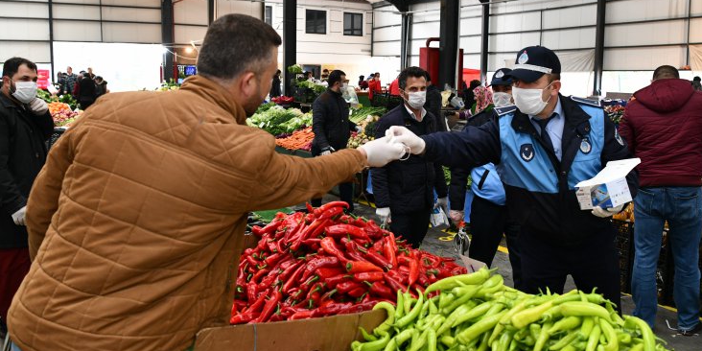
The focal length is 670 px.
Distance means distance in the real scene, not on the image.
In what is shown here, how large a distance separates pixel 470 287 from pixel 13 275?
3654 millimetres

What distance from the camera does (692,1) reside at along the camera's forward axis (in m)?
23.6

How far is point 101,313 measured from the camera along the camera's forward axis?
1973 mm

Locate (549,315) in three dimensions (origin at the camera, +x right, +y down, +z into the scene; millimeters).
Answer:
(682, 478, 2271)

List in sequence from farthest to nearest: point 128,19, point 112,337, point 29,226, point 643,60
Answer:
point 128,19 > point 643,60 > point 29,226 > point 112,337

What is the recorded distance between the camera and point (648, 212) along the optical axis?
16.8 ft

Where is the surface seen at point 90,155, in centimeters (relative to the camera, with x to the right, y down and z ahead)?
(-76, -6, 199)

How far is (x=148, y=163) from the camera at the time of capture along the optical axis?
196 cm

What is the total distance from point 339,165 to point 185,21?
120 feet

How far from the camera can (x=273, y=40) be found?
86.1 inches

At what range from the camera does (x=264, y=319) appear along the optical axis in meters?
3.53

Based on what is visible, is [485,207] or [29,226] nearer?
[29,226]

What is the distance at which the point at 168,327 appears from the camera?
81.9 inches

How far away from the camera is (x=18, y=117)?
489 centimetres

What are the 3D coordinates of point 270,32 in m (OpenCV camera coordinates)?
(-0.26, -0.46, 2.17)

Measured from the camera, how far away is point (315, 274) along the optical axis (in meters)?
3.58

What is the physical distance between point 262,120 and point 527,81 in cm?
1256

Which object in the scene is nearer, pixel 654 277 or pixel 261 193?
pixel 261 193

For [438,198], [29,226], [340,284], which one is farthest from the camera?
[438,198]

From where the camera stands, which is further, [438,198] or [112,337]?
[438,198]

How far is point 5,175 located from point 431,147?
10.1ft

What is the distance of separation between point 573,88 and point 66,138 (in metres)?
29.4

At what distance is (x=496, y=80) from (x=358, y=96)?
12997mm
